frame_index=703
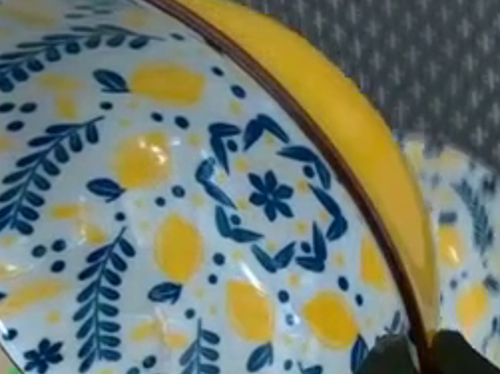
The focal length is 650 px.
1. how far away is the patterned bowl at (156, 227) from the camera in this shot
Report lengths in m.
0.164
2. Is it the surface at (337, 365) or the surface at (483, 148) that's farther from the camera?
surface at (483, 148)
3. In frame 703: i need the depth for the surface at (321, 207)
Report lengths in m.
0.136
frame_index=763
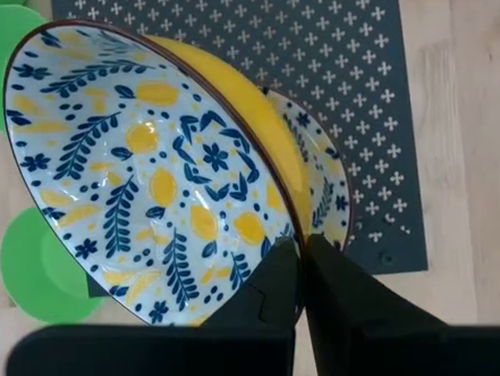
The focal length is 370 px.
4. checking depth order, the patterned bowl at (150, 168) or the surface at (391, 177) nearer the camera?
patterned bowl at (150, 168)
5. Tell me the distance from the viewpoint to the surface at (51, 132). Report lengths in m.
0.148
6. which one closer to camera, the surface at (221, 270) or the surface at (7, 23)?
surface at (221, 270)
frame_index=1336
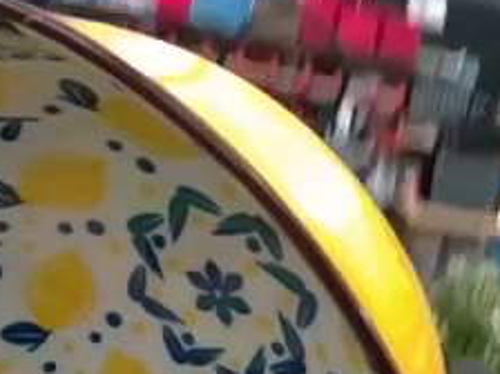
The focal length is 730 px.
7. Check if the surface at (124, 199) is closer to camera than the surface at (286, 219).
no
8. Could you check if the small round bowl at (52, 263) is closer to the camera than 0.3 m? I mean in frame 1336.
yes
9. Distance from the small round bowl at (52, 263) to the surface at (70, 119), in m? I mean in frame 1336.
0.038
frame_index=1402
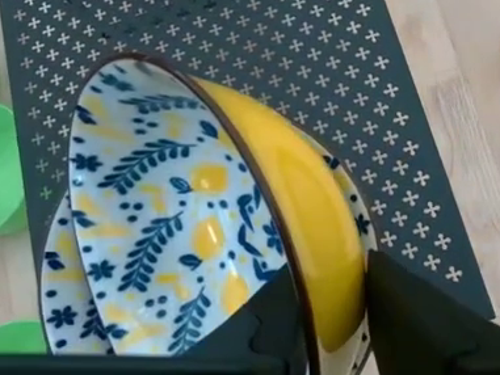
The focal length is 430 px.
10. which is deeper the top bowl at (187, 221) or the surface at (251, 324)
top bowl at (187, 221)
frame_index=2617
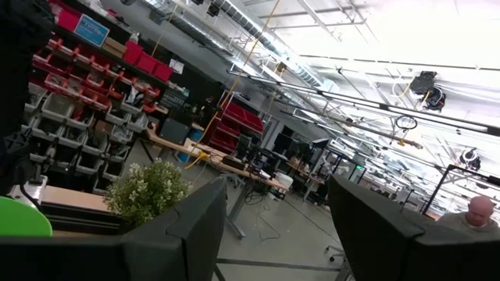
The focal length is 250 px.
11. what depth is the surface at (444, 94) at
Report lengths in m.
3.585
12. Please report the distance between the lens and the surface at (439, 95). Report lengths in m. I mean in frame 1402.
0.332
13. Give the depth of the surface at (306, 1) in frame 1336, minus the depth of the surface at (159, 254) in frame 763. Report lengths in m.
2.021
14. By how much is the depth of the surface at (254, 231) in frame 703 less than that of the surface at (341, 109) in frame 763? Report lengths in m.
0.051
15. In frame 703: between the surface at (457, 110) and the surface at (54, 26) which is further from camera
surface at (457, 110)
